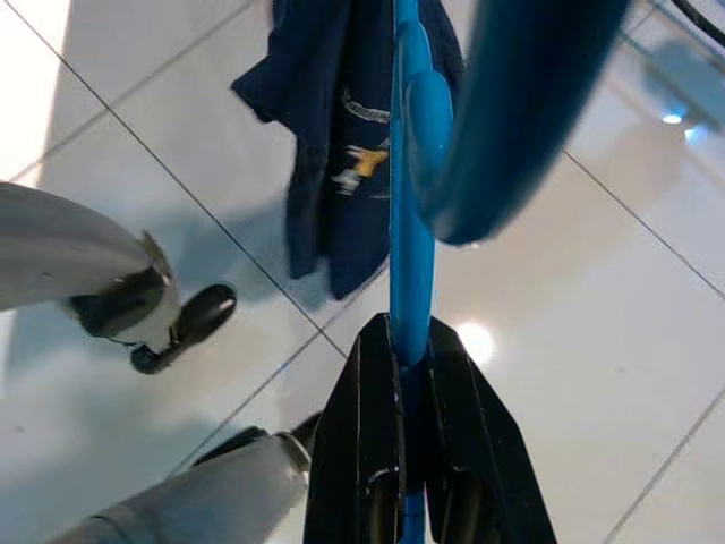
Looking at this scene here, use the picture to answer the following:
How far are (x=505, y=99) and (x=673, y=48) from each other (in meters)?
1.111

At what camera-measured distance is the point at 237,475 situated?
306 mm

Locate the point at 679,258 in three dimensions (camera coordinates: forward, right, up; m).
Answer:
(0.823, 0.569, 0.011)

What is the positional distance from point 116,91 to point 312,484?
37.99 inches

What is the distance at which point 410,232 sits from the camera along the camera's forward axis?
8.0 centimetres

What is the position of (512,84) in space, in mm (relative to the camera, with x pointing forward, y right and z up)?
(62, 20, 25)

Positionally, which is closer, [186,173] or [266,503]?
[266,503]

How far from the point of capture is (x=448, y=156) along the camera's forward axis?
68 millimetres

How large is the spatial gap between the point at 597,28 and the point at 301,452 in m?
0.418

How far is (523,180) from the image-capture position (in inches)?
2.62

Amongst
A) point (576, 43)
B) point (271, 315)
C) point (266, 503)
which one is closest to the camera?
point (576, 43)

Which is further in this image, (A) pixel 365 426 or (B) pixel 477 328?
(B) pixel 477 328

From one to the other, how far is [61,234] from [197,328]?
0.415 m

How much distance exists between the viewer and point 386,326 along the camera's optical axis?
0.297 ft

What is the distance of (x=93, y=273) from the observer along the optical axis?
376mm

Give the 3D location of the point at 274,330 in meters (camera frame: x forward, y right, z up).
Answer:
(0.758, -0.146, -0.108)

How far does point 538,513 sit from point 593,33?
0.211 ft

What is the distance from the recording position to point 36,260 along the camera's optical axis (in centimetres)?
31.4

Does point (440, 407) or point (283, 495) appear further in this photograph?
point (283, 495)

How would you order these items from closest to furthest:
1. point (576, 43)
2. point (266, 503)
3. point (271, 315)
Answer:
point (576, 43), point (266, 503), point (271, 315)

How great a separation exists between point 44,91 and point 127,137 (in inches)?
7.17

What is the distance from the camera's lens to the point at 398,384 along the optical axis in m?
0.077

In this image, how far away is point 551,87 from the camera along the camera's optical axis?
2.45 inches
